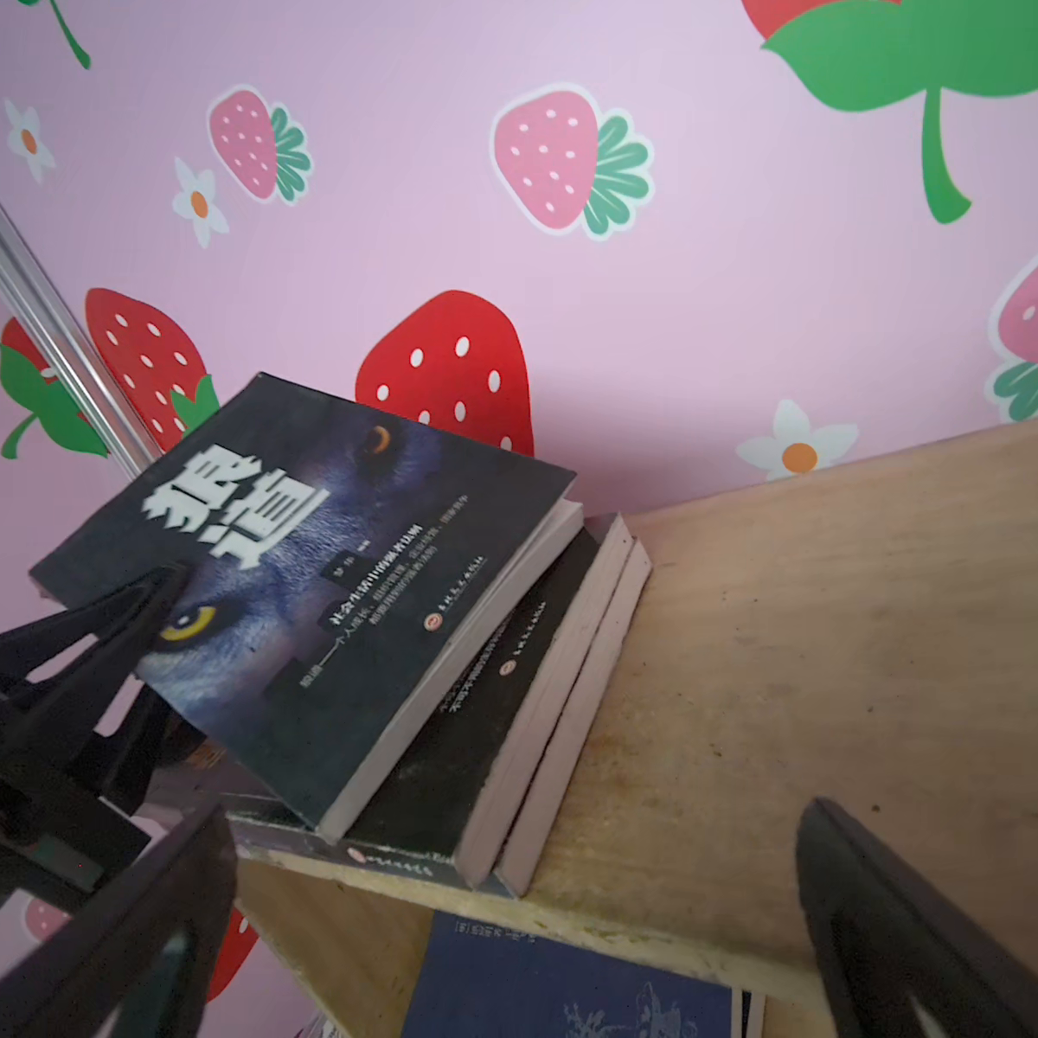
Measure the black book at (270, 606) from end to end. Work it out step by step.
Real size ≈ 13.1 cm
Opposite edges: (179, 711), (429, 427)
Size in pixels = sqrt((429 - 179)^2 + (711 - 427)^2) = 378 px
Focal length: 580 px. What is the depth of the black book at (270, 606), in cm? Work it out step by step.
Depth = focal length * real size / size in pixels = 580 * 13.1 / 378 = 20.1 cm
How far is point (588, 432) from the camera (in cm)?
40.1
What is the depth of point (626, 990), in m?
0.288
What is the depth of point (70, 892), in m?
0.161
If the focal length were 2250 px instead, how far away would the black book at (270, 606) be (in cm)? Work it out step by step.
Depth = focal length * real size / size in pixels = 2250 * 13.1 / 378 = 78.0 cm
